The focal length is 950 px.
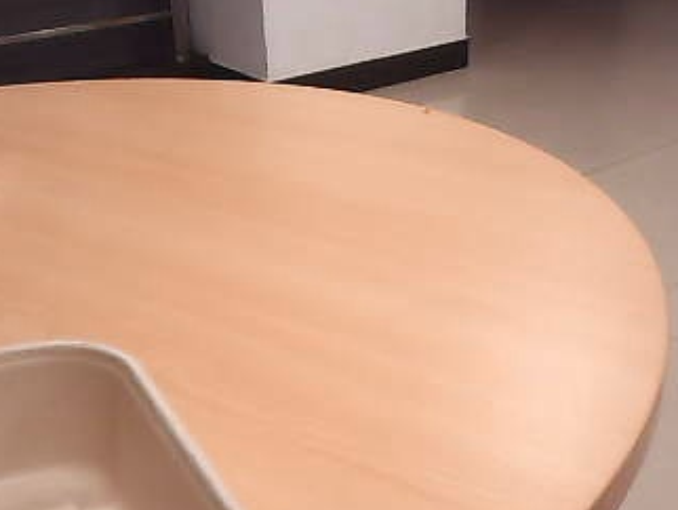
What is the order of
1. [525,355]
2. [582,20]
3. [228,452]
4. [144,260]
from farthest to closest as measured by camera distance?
1. [582,20]
2. [144,260]
3. [525,355]
4. [228,452]

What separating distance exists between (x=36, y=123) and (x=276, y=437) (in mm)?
510

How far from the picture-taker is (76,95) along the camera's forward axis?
0.880 m

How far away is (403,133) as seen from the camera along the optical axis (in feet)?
2.451

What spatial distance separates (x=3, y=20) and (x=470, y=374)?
128.23 inches

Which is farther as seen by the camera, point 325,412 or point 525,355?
point 525,355

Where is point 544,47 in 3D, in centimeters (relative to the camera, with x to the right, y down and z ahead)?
(86.5, -87.0, 413.0)

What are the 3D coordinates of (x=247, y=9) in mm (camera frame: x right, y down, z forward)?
(-319, -850, 3417)

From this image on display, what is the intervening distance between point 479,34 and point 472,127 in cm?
376.8

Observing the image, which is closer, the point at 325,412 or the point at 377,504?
the point at 377,504

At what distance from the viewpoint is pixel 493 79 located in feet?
12.296

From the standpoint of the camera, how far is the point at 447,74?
12.621ft

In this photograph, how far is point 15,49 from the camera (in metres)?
3.390

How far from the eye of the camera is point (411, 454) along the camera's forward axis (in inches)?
14.85

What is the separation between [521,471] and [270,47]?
3.182m

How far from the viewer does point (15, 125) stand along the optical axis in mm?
806

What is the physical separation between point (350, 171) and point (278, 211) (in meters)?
0.081

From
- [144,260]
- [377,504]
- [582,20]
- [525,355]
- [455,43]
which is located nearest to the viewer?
[377,504]

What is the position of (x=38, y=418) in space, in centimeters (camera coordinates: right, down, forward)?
(-11.8, 6.4, 37.4)

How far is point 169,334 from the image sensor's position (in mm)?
475

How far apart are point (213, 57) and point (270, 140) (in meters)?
3.019

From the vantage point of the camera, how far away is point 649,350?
44.4 cm

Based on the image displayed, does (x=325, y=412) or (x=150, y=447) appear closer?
(x=150, y=447)
